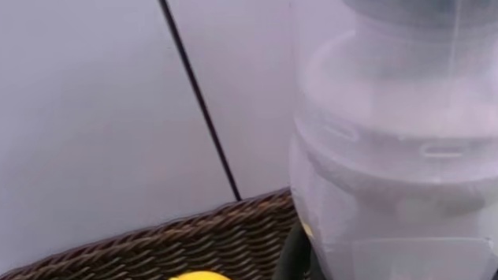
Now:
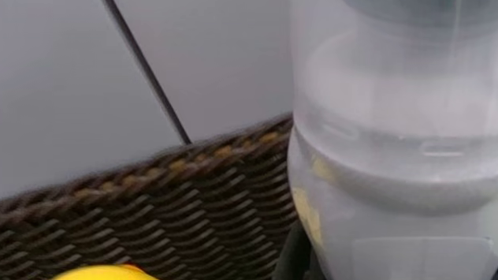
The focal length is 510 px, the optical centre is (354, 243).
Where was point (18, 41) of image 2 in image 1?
[149, 138]
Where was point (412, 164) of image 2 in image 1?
moved
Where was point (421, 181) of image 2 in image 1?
moved
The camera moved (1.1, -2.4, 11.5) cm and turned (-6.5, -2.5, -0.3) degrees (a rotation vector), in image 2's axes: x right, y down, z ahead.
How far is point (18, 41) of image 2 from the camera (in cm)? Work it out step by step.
In image 1: (149, 138)
Lens distortion: too large to triangulate
Depth by eye ≈ 17.6 cm
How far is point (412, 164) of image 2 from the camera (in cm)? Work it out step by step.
In image 1: it moved, so can't triangulate
Depth by eye ≈ 10.3 cm
